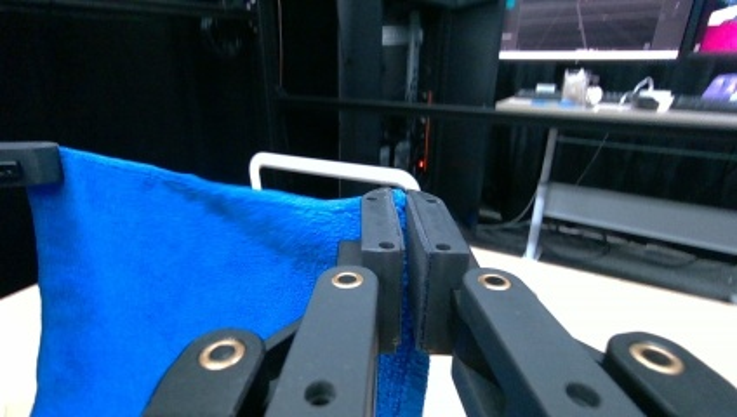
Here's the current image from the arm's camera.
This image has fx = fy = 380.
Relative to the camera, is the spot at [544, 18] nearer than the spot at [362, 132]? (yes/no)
Yes.

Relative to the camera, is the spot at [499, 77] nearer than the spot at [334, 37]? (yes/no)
No.

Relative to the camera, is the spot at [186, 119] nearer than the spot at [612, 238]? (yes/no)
Yes.

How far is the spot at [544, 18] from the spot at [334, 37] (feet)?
2.8 feet.

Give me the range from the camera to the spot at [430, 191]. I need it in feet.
7.2 feet.

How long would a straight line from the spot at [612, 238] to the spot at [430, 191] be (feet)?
3.1 feet.

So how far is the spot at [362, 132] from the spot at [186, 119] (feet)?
2.3 feet.

